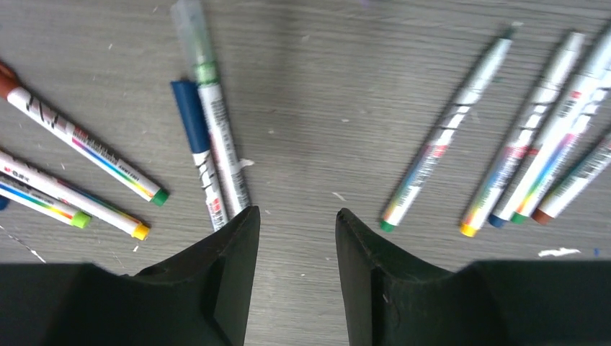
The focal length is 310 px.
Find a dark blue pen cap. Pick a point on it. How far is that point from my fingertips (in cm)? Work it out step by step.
Where the fingertips would meet: at (295, 214), depth ≈ 14.9 cm
Dark blue pen cap: at (183, 86), depth ≈ 16.8 cm
Forward = object depth - fingertip depth = 16.8 - 14.9 = 1.9 cm
Right of the fingertips ≈ -6.1 cm
Down from the fingertips ≈ -6.7 cm
Straight-line distance = √(forward² + right² + down²) = √(1.9² + (-6.1)² + (-6.7)²) = 9.3 cm
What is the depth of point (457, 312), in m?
0.040
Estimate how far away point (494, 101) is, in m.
0.181
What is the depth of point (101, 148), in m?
0.186
